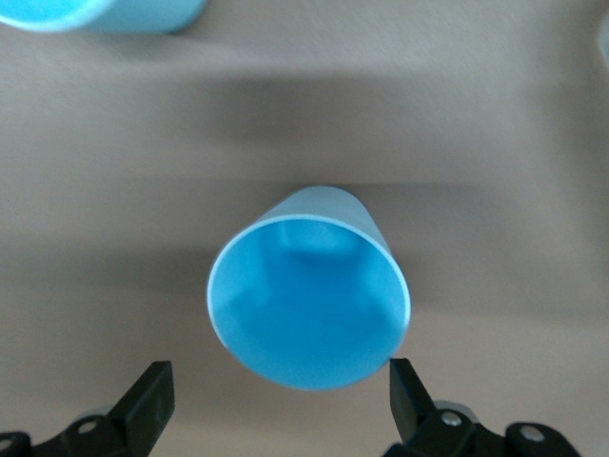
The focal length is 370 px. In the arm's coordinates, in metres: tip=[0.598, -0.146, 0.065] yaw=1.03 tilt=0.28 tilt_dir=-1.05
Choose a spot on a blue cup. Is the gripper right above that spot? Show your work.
Blue cup: pixel (309, 299)
Spot straight below the gripper: (282, 364)
Offset right in the image ≈ 0.007 m
Offset up in the image ≈ 0.009 m
Image right, in the arm's axes = (cos(yaw), sin(yaw)) = (cos(1.03), sin(1.03)) = (0.515, 0.857)
Image up, in the arm's axes = (-sin(yaw), cos(yaw)) = (-0.857, 0.515)
Move = offset right · image right + offset up · image up = 0.007 · (0.515, 0.857) + 0.009 · (-0.857, 0.515) = (-0.004, 0.011) m
New position = tip + move = (0.598, -0.146) + (-0.004, 0.011) = (0.594, -0.135) m
Distance to move = √((-0.004)² + 0.011²) = 0.012 m
Lined up (within 0.02 m)? 0.012 < 0.02, so yes
